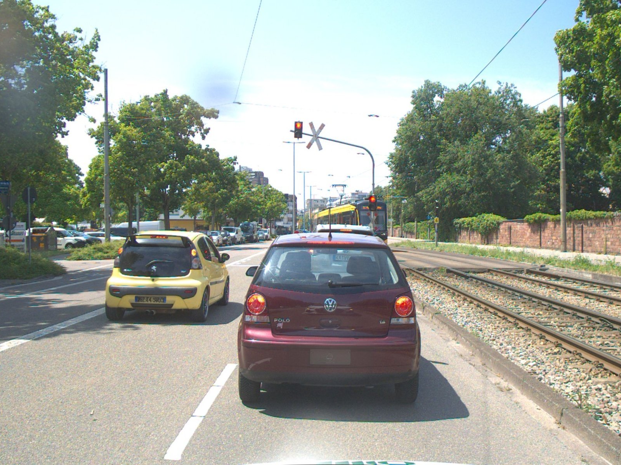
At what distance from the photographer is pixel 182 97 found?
5002 cm

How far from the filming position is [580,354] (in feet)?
25.6

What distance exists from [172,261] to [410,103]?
68831 millimetres

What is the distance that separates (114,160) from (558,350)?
1351 inches

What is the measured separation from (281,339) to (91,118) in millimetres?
23764

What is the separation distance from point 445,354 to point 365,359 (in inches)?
126

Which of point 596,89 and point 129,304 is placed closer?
point 129,304

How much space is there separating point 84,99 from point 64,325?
1634cm

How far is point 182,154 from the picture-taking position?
51.4m

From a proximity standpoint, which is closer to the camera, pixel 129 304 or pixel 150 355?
pixel 150 355

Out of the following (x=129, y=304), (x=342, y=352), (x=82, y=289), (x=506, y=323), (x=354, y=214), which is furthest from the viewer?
(x=354, y=214)

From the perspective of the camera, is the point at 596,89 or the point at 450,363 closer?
the point at 450,363

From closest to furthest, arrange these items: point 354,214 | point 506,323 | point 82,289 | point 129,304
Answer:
point 129,304 < point 506,323 < point 82,289 < point 354,214

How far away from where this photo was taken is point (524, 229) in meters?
45.3

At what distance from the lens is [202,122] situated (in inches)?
2110

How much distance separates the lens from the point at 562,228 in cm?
3613

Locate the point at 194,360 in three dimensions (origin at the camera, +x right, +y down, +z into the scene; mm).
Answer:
(-1335, 1408, 7298)

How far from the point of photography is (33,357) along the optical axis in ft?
24.8

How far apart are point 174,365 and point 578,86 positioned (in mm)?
24793

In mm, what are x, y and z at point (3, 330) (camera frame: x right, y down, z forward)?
(-4578, 1393, 9517)

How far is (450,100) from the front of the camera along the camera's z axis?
2758 inches

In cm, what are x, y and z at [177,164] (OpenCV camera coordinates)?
(-999, -483, 4732)

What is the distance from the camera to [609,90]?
72.4 ft
